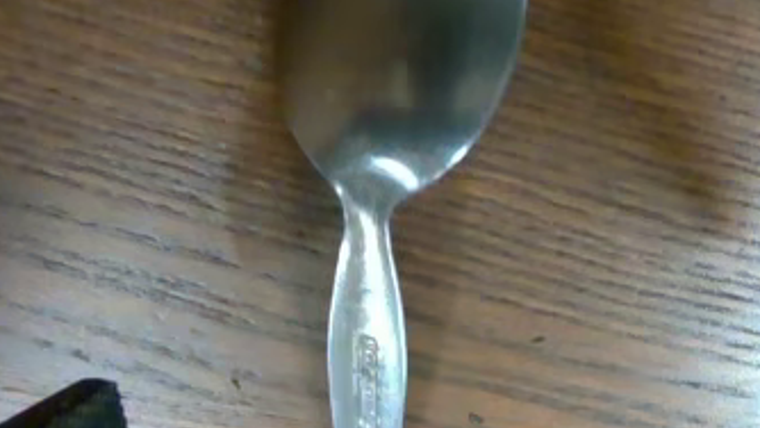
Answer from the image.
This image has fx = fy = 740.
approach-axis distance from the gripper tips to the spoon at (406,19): 0.4 in
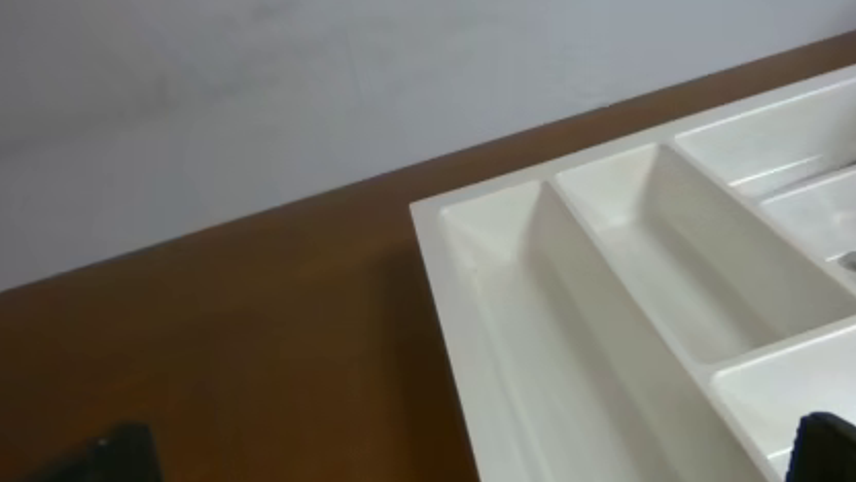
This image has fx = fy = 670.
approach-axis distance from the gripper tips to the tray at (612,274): 8.6 in
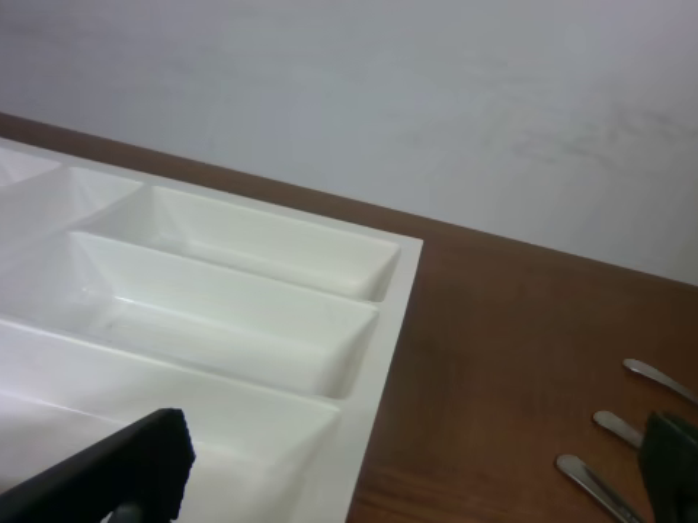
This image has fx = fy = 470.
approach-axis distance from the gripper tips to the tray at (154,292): 9.7 in
